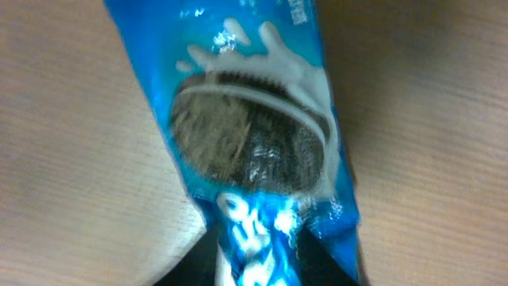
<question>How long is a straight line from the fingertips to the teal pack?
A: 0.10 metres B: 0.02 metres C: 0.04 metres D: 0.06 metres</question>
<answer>D</answer>
